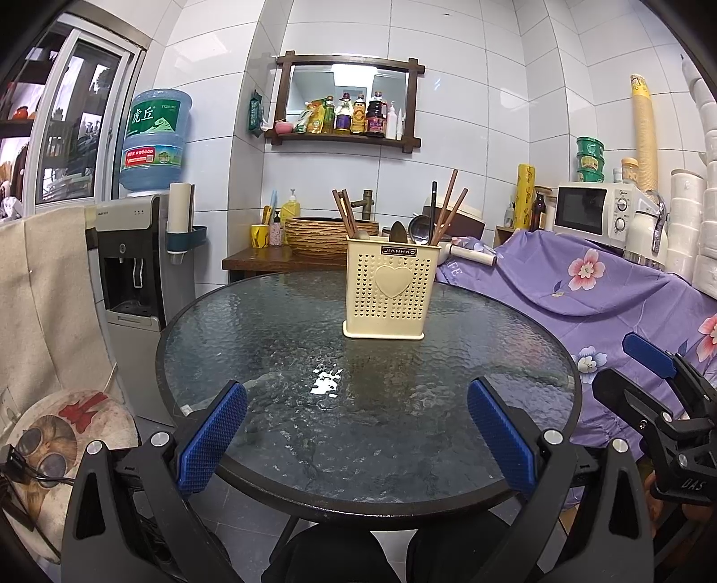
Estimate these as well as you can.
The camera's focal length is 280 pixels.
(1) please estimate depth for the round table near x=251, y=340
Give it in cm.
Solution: 39.8 cm
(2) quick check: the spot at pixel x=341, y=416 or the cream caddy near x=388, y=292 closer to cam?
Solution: The spot at pixel x=341, y=416
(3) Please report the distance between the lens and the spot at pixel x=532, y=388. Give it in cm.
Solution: 31.8 cm
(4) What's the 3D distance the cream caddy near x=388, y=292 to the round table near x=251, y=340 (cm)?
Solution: 22.3 cm
